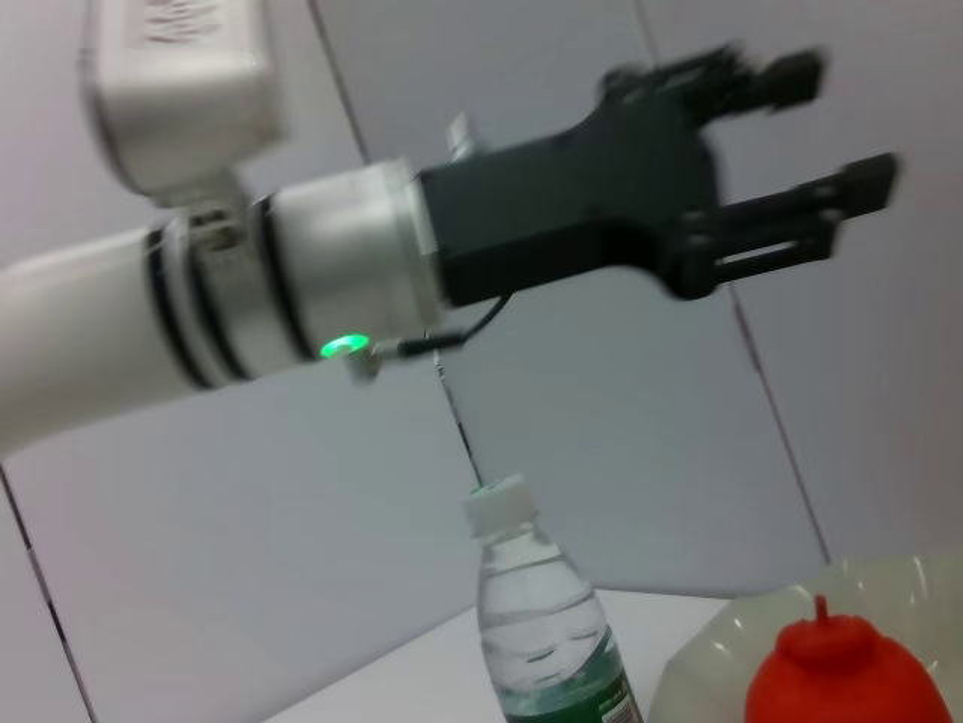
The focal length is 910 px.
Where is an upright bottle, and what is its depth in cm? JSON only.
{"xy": [545, 618], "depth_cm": 40.3}
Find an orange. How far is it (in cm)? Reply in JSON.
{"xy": [843, 680], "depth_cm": 39.6}
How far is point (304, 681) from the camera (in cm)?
84.2
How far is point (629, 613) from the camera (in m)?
0.740
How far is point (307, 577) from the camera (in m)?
0.855
